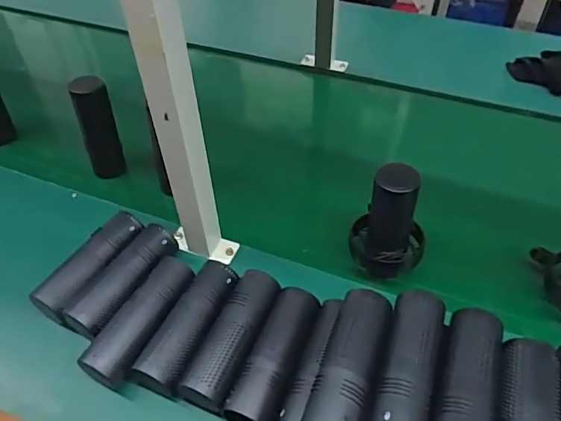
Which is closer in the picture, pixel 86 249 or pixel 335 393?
pixel 335 393

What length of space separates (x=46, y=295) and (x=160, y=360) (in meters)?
0.181

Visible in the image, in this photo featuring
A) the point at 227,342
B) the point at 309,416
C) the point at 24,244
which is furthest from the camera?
the point at 24,244

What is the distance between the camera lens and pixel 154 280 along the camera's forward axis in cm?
59.0

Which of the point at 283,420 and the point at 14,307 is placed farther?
the point at 14,307

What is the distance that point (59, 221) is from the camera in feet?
2.329

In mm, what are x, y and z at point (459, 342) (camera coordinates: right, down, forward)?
(183, 135, 476)

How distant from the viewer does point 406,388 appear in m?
0.433

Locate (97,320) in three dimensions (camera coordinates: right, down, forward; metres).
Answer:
(-0.223, 0.134, 0.567)

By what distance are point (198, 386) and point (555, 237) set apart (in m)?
0.538

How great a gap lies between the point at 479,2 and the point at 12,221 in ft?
7.772

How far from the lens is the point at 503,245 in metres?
0.699

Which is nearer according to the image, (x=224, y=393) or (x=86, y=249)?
(x=224, y=393)

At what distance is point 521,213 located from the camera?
705 mm

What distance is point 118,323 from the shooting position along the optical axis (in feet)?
1.813

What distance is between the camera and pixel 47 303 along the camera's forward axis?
0.576 m

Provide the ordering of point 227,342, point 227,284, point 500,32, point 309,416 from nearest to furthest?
point 309,416
point 227,342
point 227,284
point 500,32

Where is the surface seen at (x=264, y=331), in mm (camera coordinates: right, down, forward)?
(-18, 140, 536)

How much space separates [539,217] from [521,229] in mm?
30

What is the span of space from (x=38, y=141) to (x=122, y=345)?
595mm

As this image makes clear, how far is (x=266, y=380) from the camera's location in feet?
1.645

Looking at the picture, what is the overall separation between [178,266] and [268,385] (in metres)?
0.199

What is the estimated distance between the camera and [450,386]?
1.453 feet
